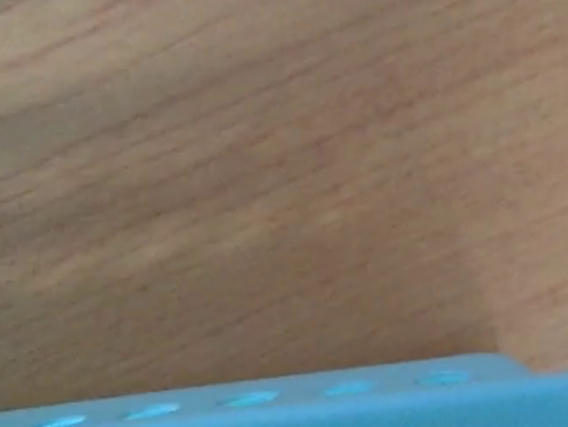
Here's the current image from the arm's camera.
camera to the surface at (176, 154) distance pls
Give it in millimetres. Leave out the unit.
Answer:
132
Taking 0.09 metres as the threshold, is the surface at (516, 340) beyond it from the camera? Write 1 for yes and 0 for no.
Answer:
1
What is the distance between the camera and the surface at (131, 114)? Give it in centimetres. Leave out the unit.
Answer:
13.3
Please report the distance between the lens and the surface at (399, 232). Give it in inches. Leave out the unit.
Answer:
5.0
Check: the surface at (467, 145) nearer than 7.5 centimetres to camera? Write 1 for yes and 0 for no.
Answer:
0
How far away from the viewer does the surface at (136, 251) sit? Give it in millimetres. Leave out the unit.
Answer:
132
